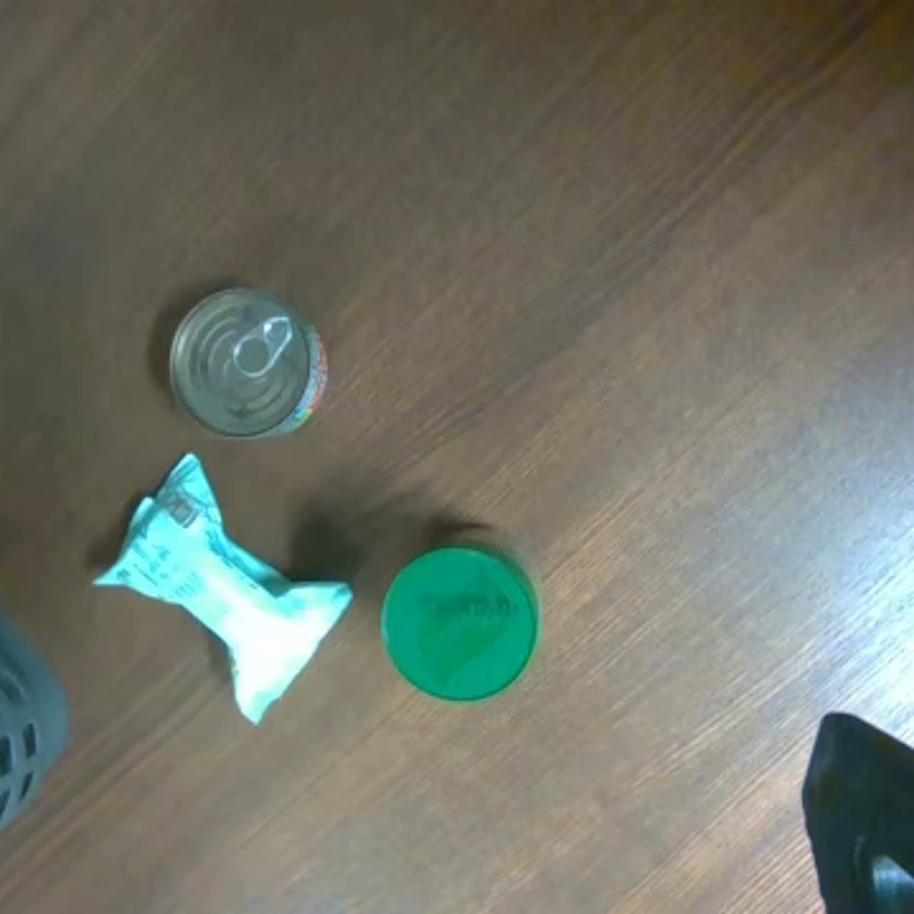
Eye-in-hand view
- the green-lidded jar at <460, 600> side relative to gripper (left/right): Right
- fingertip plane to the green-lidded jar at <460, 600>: 21.8 cm
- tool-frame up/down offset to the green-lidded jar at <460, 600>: Down: 12.8 cm
